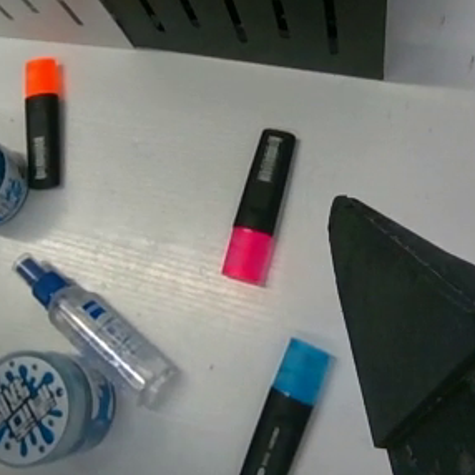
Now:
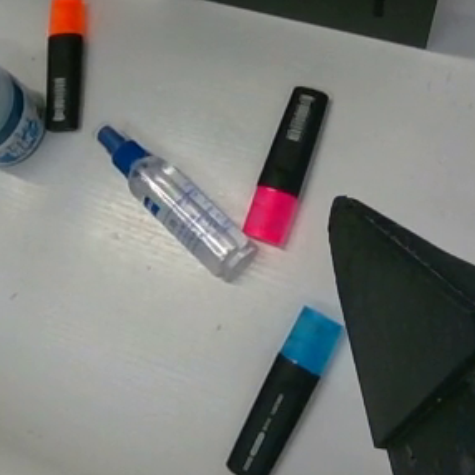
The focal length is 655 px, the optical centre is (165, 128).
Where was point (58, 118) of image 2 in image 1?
[41, 176]
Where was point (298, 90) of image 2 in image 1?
[266, 132]
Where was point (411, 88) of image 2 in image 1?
[372, 119]
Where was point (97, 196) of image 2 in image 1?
[83, 249]
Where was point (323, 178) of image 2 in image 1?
[295, 214]
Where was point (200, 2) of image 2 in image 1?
[167, 54]
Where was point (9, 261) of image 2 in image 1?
[1, 321]
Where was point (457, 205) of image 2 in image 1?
[427, 226]
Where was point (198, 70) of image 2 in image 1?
[170, 119]
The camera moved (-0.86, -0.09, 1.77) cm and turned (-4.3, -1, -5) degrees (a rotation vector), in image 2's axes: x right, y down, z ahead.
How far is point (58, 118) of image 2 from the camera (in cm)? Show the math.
Same point in image 1: (41, 176)
Lens distortion: small
With the camera's turn undone = (41, 176) rotated by (4.3, 1, 5) degrees = (51, 116)
Disparity in x = 51 − 58 = -7 px, too small to triangulate
Estimated depth ≈ 47.1 cm
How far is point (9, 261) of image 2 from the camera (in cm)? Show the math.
Same point in image 1: (1, 321)
Lens distortion: small
With the camera's turn undone = (1, 321) rotated by (4.3, 1, 5) degrees = (2, 254)
Disparity in x = 2 − 9 = -7 px, too small to triangulate
Estimated depth ≈ 46.1 cm
